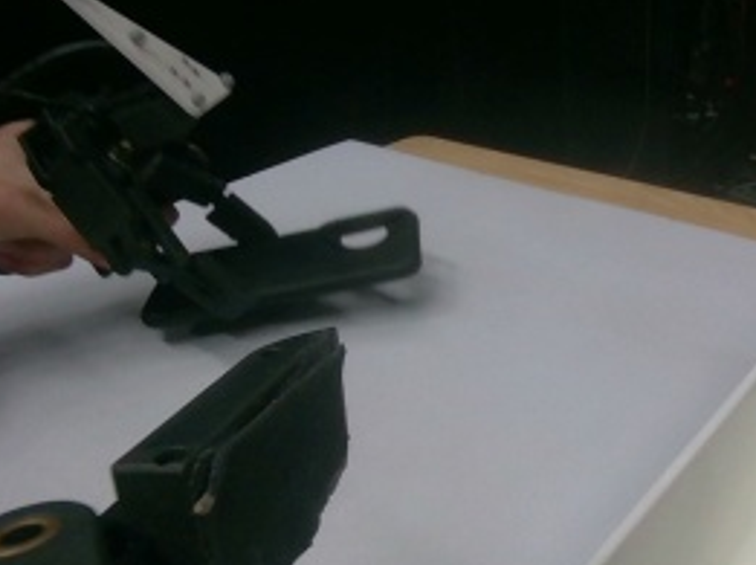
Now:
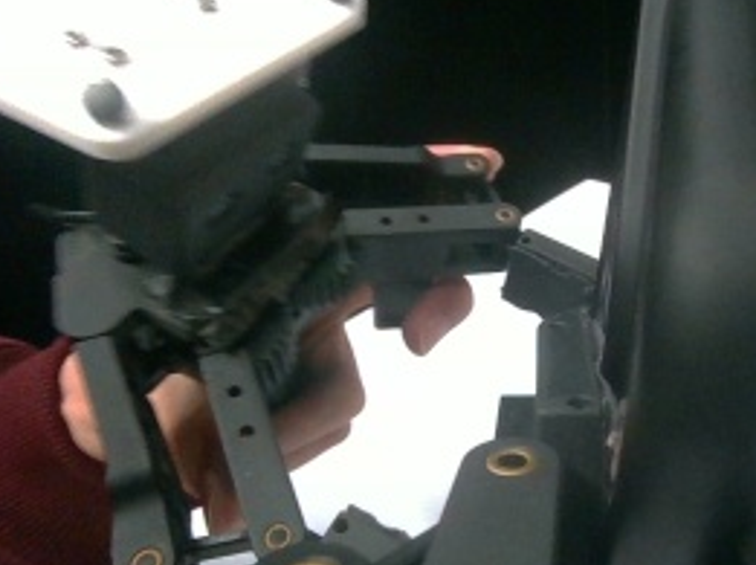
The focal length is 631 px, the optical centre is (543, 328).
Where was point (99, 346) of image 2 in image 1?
moved
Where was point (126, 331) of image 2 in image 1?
moved
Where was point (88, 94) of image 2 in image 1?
out of view
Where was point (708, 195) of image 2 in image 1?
moved
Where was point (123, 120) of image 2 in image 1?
out of view
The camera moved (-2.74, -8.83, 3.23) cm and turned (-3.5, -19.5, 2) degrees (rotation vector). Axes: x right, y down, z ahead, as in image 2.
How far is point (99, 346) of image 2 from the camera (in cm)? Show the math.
Match in image 1: it moved, so can't triangulate
Estimated depth ≈ 13.4 cm
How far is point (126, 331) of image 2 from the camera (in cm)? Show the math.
Match in image 1: it moved, so can't triangulate
Estimated depth ≈ 13.8 cm
